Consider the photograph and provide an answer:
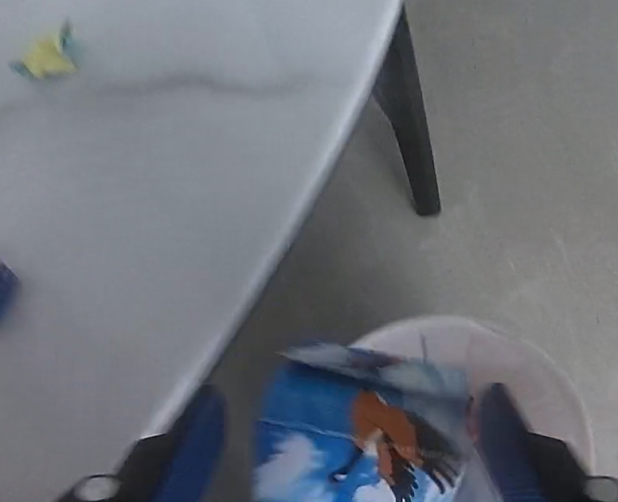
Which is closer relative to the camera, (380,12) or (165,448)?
(165,448)

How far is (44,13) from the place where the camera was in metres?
0.364

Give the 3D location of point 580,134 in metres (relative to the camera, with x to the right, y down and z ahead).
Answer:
(0.619, -0.276, 0.990)

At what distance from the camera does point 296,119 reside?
0.231m

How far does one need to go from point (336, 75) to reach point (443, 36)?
113.1 centimetres

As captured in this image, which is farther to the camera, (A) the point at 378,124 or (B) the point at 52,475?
(A) the point at 378,124

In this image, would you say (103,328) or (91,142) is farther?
(91,142)

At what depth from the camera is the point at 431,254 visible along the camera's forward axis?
96.4 cm

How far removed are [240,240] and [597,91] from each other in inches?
46.11

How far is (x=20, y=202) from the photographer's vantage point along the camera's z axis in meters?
0.262

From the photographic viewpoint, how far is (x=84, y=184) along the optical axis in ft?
0.824

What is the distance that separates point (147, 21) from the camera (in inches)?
11.92

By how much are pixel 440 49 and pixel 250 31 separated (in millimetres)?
1064

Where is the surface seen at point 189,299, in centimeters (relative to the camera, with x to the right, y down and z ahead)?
(-5.1, 2.0, 20.6)

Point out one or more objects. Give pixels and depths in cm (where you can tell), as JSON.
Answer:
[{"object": "blue carton", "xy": [352, 487]}, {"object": "pale bin", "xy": [543, 383], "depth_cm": 37.0}, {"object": "table", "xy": [161, 192], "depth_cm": 23.3}]

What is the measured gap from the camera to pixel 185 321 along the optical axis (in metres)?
0.202

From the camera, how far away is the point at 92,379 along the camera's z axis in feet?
0.664

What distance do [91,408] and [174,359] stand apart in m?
0.048
